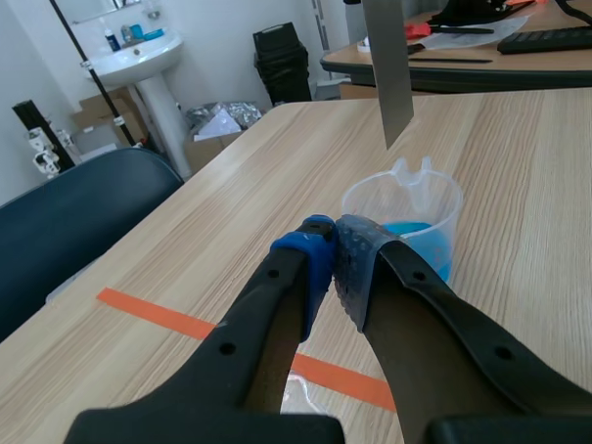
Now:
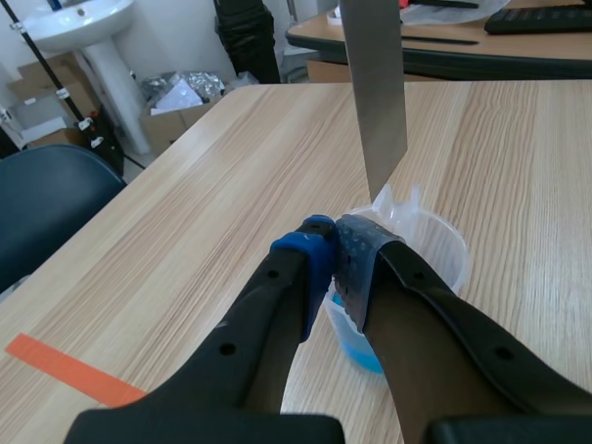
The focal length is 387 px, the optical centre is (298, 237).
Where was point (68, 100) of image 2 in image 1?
[123, 126]
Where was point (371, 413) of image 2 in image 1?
hidden
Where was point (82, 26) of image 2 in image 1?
[137, 64]
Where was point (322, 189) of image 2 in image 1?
[352, 178]
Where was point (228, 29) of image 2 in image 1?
[266, 63]
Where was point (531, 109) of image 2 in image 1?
[537, 112]
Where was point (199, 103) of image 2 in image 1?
[237, 130]
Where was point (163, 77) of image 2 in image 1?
[206, 107]
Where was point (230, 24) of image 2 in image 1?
[268, 59]
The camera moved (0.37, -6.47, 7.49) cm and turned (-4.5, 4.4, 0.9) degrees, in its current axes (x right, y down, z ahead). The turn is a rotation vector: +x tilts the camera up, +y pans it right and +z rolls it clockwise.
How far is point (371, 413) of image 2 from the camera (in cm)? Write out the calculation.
In image 1: hidden, so can't triangulate
Depth by eye ~ 25.2 cm
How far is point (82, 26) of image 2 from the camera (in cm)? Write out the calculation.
In image 1: (137, 64)
Lens distortion: small
Without the rotation = (137, 64) rotated by (4.5, -4.4, -0.9) degrees = (90, 22)
Parallax in x = 90 - 82 = 8 px, too small to triangulate
Depth by eye ~ 183.5 cm
